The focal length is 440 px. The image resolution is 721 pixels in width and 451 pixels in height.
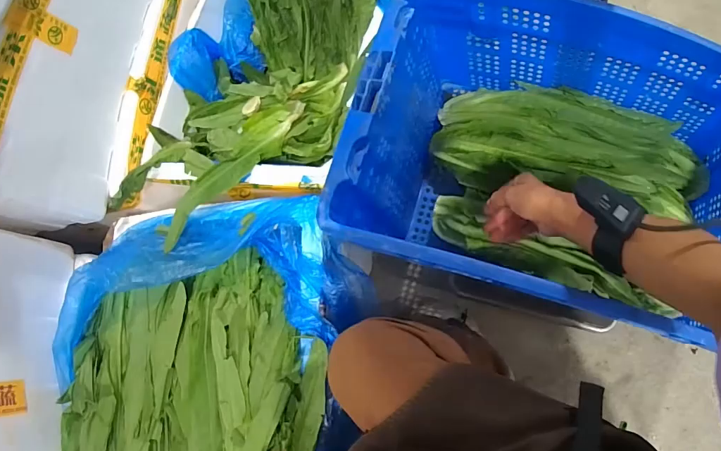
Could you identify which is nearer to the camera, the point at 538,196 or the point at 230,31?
the point at 538,196

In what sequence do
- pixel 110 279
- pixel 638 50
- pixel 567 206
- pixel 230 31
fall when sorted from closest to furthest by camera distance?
pixel 567 206, pixel 638 50, pixel 110 279, pixel 230 31

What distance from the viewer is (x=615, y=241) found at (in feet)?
1.18

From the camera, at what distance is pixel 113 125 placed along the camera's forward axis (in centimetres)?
74.3

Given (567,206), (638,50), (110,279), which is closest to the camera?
(567,206)

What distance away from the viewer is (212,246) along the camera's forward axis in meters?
0.65

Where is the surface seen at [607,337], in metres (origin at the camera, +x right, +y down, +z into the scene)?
(0.494, 0.209, 0.744)

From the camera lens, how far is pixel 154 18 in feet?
2.69

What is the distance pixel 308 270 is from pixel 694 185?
663mm

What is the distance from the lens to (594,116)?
0.63 metres

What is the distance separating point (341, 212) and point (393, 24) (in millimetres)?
259

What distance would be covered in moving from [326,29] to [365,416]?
0.68m

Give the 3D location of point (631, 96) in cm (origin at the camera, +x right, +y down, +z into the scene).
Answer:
(45.0, -23.4, 60.7)

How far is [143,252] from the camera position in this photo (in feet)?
2.03

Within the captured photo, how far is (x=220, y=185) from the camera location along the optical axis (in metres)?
0.67

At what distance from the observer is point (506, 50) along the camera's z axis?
636 millimetres

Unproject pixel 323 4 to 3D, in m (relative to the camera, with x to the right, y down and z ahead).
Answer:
(-0.069, -0.418, 0.739)

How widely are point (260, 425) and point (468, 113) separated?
59.7cm

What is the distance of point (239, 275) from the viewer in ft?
2.16

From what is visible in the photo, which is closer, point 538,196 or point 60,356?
point 538,196

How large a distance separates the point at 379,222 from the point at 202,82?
51.4 centimetres

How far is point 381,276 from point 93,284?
1.811 ft

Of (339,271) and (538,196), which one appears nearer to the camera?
(538,196)
